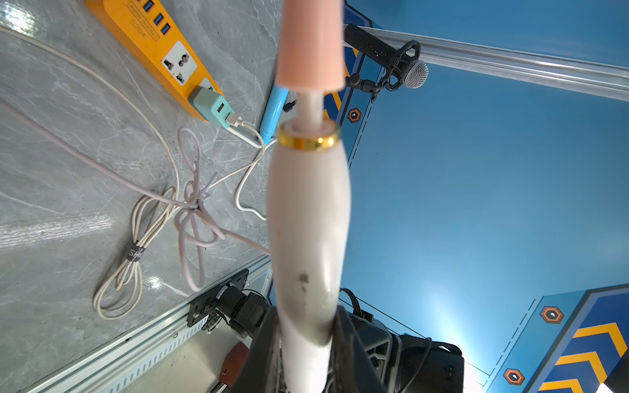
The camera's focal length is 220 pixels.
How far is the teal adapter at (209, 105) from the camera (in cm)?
26.6
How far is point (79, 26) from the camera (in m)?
0.20
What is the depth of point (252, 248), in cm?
66.2
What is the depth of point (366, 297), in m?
0.76
